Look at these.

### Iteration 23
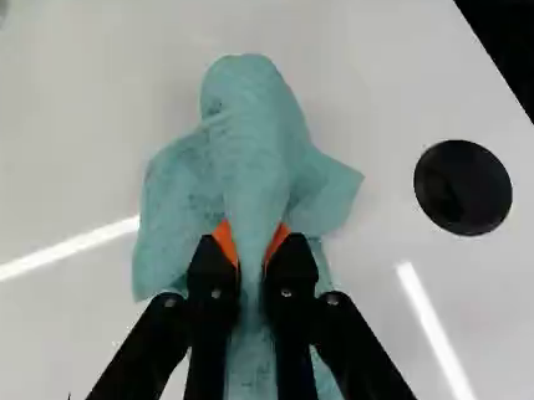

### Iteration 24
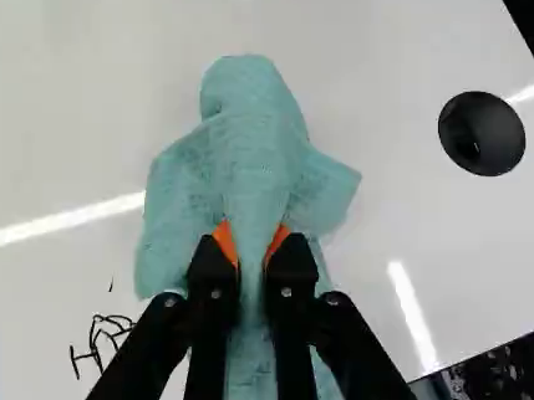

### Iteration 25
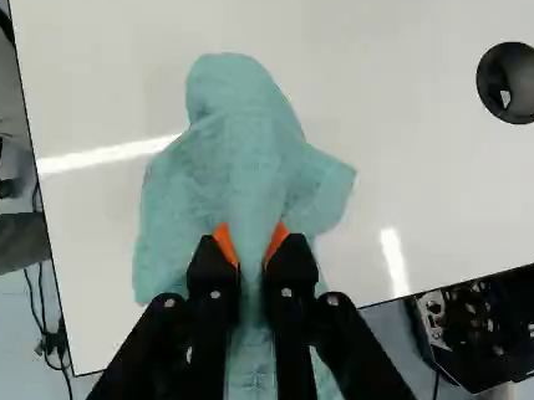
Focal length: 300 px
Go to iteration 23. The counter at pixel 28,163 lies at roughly 26.3 cm from the camera.

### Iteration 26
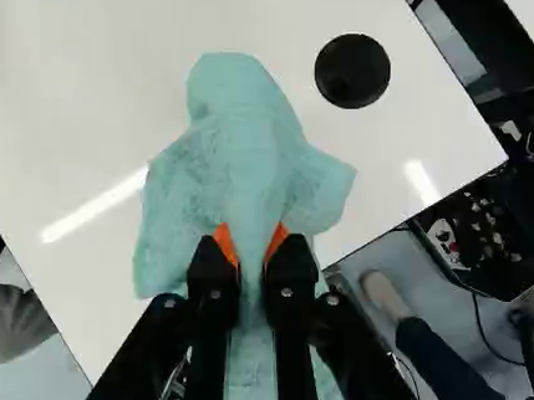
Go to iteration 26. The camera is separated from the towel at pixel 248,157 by 15.2 cm.
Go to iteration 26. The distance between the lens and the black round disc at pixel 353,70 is 34.4 cm.
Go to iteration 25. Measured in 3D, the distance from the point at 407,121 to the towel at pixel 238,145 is 22.2 cm.
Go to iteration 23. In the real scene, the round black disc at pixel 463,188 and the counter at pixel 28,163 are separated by 40.0 cm, point to point.
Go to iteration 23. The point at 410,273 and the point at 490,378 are 9.9 cm apart.
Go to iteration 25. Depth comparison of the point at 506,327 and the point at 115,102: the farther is the point at 506,327.
